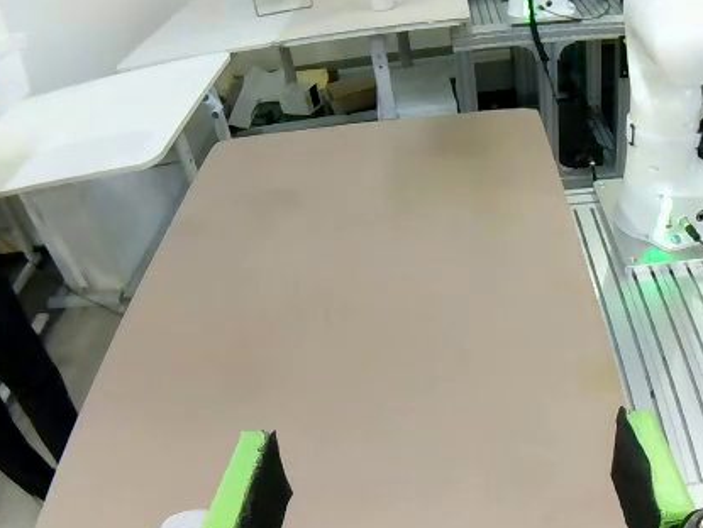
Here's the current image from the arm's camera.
Work out how far the tan counter located at x=371, y=325 is from the camera's viewpoint.
69.7 cm.
How much further away from here is the spot at x=300, y=137 than the spot at x=422, y=420?
50.4 cm.
Which is closer to where the photo was taken from, the spot at x=392, y=131 or the white table located at x=66, y=139?
The spot at x=392, y=131.
Can you measure the white table located at x=66, y=139 to the tan counter located at x=371, y=325?
103.3 cm.
Give the depth of the spot at x=248, y=2 relative to the camera.
235.5 cm.
I'd like the distance from the camera to the spot at x=9, y=209.
238.6 cm.
Is the spot at x=273, y=398 nearer the camera than the spot at x=525, y=173 is? Write 1 for yes and 0 for no.
1
The spot at x=300, y=137 and the spot at x=9, y=209: distance?
190.9 cm.
